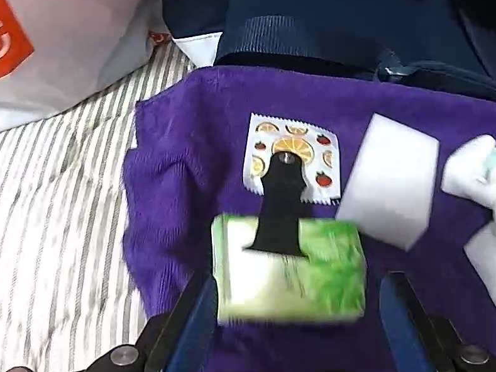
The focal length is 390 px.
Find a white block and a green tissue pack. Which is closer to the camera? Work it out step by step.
White block: at (392, 179), depth ≈ 22.7 cm
Green tissue pack: at (289, 280), depth ≈ 18.3 cm
Comparison: 18.3 < 22.7
Closer to the camera: green tissue pack
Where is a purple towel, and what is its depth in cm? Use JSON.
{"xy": [192, 160], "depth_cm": 21.3}
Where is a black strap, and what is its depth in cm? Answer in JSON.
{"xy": [280, 211], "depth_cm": 20.9}
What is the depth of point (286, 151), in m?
0.26
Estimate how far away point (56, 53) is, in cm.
21.3
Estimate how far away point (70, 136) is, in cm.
25.2
